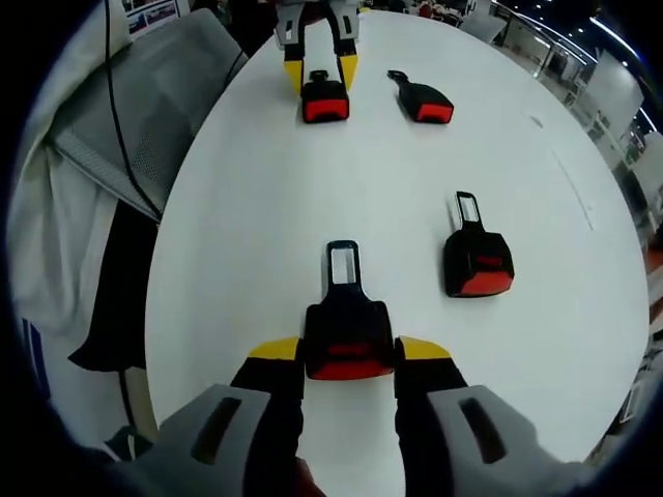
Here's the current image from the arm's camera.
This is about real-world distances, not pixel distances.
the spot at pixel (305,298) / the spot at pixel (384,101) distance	0.275m
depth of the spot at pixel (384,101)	0.254m
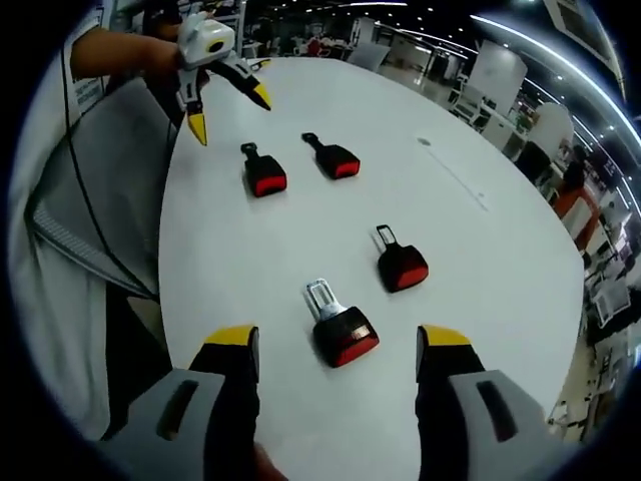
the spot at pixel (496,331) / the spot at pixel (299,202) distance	0.371m
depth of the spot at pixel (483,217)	0.388m
